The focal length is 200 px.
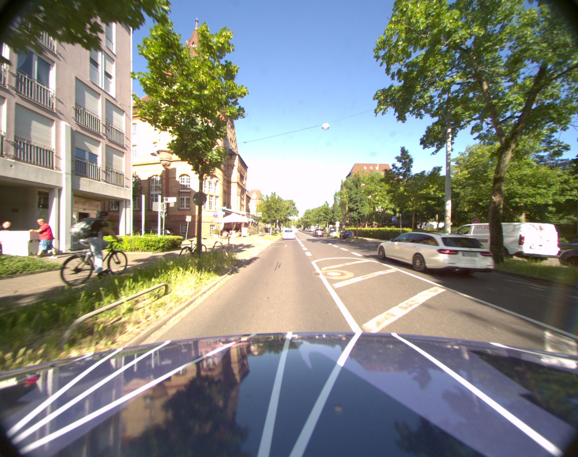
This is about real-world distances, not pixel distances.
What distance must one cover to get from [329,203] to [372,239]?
2201 centimetres

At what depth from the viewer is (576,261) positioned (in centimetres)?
768

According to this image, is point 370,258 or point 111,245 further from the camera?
point 370,258

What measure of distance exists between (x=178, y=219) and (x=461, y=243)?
99.4 feet

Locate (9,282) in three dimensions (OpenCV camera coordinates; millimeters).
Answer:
(-7036, 1300, 5089)

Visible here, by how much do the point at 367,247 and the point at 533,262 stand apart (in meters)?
11.1

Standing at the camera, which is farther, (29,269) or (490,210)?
(490,210)

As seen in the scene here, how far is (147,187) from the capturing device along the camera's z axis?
2972cm

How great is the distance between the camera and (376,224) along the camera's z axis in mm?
58369

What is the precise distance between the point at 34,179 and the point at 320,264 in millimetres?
13304

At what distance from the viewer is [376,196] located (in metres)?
45.3

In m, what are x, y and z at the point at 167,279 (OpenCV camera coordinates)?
(-2.95, 1.18, 4.88)

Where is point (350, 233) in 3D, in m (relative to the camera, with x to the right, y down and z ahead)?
(9.30, 0.46, 31.35)

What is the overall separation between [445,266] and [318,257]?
20.5 ft

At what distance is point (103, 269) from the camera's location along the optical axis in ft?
17.5

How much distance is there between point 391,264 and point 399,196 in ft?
30.7

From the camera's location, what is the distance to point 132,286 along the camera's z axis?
4383 millimetres

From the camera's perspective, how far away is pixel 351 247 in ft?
58.7

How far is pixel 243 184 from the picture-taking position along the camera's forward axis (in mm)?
45644

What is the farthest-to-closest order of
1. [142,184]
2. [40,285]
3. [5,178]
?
[142,184] > [5,178] > [40,285]

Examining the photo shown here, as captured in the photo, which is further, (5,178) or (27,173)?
(27,173)

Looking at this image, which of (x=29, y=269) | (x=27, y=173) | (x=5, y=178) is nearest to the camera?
(x=29, y=269)

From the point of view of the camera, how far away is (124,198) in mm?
13958
